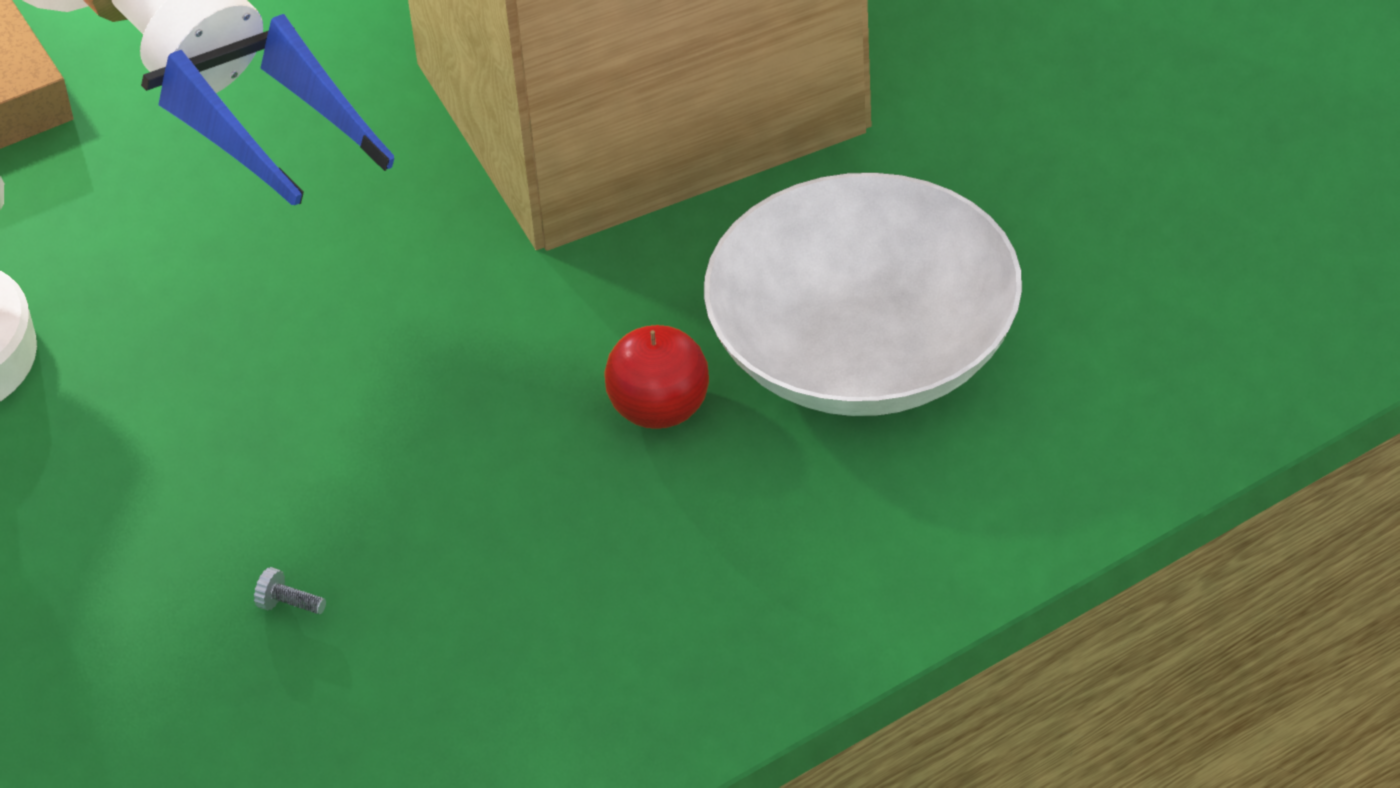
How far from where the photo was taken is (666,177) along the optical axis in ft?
7.989

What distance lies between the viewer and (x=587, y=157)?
7.850 feet

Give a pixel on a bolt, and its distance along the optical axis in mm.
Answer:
(278, 591), 2238 mm

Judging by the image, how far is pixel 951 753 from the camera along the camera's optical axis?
292.9cm

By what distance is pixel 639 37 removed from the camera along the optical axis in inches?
92.26

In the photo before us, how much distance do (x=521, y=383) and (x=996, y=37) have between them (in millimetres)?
417

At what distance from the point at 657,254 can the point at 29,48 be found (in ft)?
1.449

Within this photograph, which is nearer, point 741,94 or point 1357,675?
point 741,94

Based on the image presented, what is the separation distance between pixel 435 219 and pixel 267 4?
0.792 ft

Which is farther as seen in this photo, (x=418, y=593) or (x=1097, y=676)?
(x=1097, y=676)

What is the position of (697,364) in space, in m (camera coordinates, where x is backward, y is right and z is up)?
(-2.298, -0.001, 0.017)

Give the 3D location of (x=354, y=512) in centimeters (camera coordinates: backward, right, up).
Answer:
(-229.5, -20.2, -6.9)

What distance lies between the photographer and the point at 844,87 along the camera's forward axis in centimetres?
245.1

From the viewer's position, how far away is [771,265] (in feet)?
7.810

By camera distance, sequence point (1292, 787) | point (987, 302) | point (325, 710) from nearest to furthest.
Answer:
point (325, 710)
point (987, 302)
point (1292, 787)

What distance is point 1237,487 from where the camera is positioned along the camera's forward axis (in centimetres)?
227.0

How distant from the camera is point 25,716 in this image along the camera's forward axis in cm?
220.6

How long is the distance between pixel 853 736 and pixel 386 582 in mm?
287
